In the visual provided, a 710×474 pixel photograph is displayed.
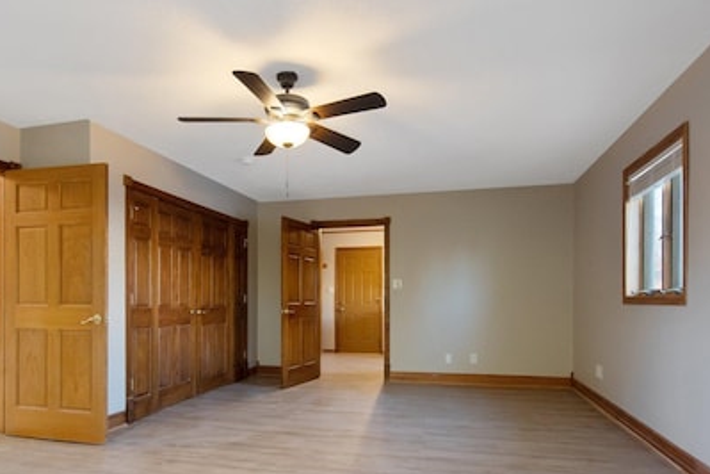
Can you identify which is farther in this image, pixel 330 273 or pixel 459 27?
pixel 330 273

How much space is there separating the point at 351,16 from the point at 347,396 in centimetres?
390

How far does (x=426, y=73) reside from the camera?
10.2 feet

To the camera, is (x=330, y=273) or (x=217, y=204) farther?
(x=330, y=273)

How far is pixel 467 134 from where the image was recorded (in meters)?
4.22

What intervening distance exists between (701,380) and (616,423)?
148 cm

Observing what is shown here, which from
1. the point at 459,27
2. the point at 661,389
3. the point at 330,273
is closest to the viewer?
the point at 459,27

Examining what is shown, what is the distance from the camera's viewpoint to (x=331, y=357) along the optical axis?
345 inches

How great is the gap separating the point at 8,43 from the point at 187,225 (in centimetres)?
263

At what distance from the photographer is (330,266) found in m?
9.79

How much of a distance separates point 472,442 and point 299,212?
163 inches

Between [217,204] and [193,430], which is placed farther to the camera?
[217,204]

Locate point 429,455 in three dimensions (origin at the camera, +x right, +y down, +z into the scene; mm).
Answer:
(515, 1522, 3177)

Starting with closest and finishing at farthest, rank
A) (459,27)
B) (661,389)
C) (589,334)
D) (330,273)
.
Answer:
(459,27) → (661,389) → (589,334) → (330,273)

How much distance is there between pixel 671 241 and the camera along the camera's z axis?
11.4 feet

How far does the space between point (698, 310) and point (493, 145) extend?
2202 millimetres

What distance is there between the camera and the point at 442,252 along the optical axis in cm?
621

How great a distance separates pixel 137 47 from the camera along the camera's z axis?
8.92 ft

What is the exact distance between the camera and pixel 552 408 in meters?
4.59

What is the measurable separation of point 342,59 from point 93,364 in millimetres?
2741

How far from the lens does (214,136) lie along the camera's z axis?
4118mm

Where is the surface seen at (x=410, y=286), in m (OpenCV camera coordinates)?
(0.71, 0.67, 6.26)

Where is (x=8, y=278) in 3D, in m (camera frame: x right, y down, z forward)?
(-2.75, 0.34, 3.63)
